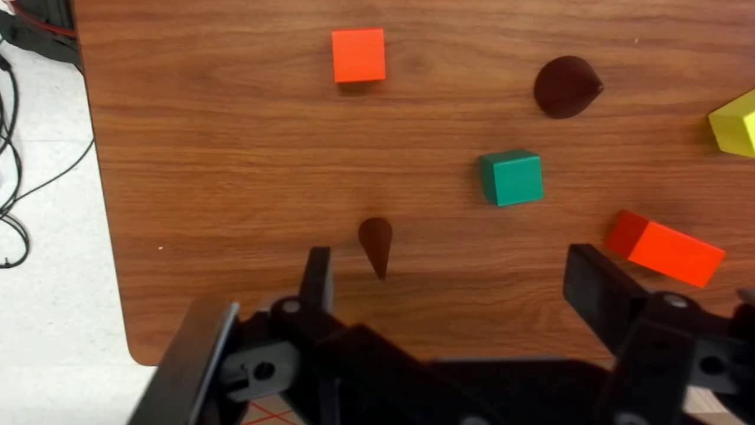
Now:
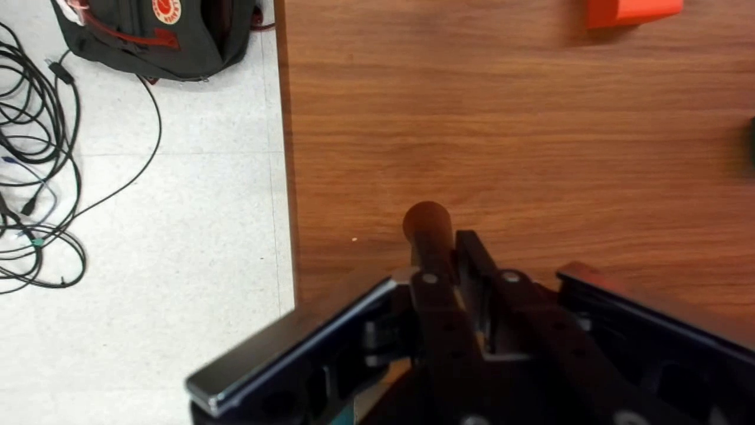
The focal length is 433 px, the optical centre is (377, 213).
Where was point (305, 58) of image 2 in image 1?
[104, 100]
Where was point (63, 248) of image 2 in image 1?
[6, 230]
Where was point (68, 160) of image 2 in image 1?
[8, 145]
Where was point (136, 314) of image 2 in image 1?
[81, 295]
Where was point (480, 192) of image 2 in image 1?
[262, 211]
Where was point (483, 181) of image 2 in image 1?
[264, 203]
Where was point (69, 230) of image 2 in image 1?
[12, 213]
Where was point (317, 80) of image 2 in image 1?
[116, 118]
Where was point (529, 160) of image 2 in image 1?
[301, 187]
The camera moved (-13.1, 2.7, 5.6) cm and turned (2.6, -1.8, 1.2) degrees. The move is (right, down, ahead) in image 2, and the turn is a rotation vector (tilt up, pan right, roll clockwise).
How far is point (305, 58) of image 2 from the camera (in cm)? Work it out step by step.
In image 1: (104, 100)
Lens distortion: small
Without the rotation = (104, 100) rotated by (-2.6, 1.8, -1.2) degrees = (123, 128)
Parallax in x = 123 − 305 = -182 px
Pixels from centre = 123 − 377 = -254 px
Depth = (focal length × move right − pixels from centre × move ahead) / parallax = (433 × (-13.1) − (-254) × 5.6) / (-182) = (-5672.3 − (-1422.4)) / (-182) = -4249.9 / (-182) = 23.4 cm
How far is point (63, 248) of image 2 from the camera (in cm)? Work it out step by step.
In image 1: (6, 230)
Lens distortion: small
Without the rotation = (6, 230) rotated by (-2.6, 1.8, -1.2) degrees = (28, 256)
Parallax in x = 28 − 63 = -35 px
Pixels from centre = 28 − 377 = -349 px
Depth = (focal length × move right − pixels from centre × move ahead) / parallax = (433 × (-13.1) − (-349) × 5.6) / (-35) = (-5672.3 − (-1954.4)) / (-35) = -3717.9 / (-35) = 106.2 cm
